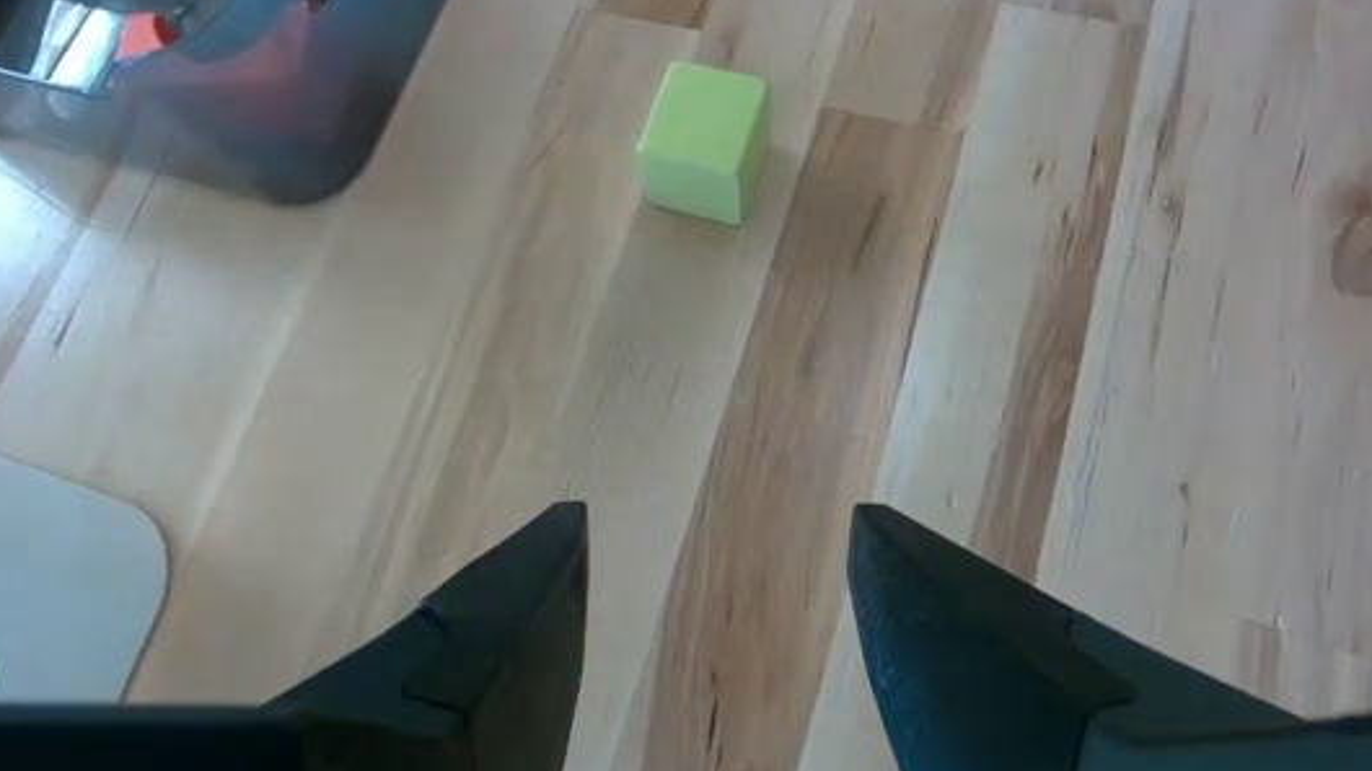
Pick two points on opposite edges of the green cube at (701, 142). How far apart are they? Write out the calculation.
True span ≈ 4.1 cm
Endpoints: (684, 214), (720, 69)
Apparent span = √((720 - 684)² + (214 - 69)²) = 149 px
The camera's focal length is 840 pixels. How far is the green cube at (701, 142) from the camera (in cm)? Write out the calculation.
Distance = focal length · true span / apparent span = 840 · 4.1 / 149 = 23.1 cm
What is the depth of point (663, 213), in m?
0.25
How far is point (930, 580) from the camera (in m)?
0.08
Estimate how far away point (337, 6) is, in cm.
22.6
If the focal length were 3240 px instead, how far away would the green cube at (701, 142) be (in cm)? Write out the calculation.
Distance = focal length · true span / apparent span = 3240 · 4.1 / 149 = 89.2 cm
